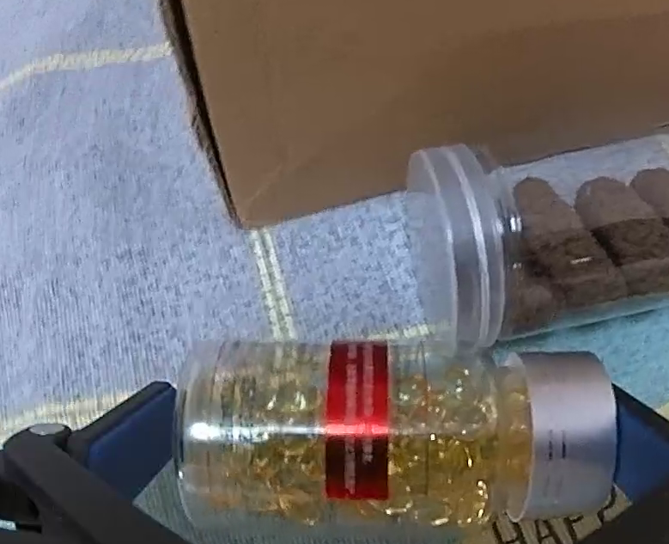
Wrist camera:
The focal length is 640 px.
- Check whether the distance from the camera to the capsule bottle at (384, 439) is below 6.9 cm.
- no
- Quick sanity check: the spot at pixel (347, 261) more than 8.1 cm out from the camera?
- yes
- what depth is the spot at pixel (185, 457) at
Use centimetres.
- 11.9 cm
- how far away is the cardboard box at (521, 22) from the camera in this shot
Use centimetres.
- 14.2 cm
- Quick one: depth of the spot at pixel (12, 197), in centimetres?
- 20.1 cm
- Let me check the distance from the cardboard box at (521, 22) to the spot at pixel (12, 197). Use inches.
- 6.8 in
